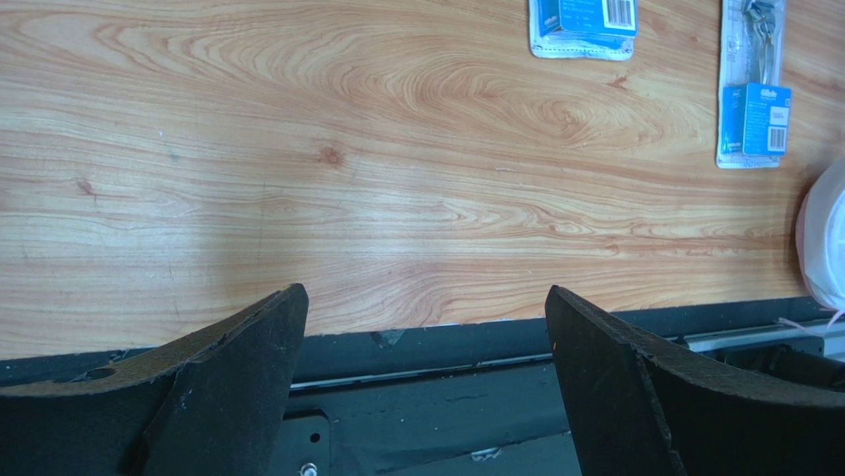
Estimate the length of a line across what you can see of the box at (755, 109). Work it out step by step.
Physical size ≈ 7.0 cm
Edge pixels: (753, 154), (757, 83)
Size in the image = sqrt((757 - 753)^2 + (154 - 83)^2) = 71 px
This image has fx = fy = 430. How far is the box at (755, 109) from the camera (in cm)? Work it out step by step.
Distance from the camera = focal length * physical size / size in the image = 430 * 7.0 / 71 = 42.4 cm
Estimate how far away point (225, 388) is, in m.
0.090
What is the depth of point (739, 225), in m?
0.456
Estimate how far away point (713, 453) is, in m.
0.063
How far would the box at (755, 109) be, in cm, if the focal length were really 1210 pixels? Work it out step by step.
Distance from the camera = focal length * physical size / size in the image = 1210 * 7.0 / 71 = 119.3 cm
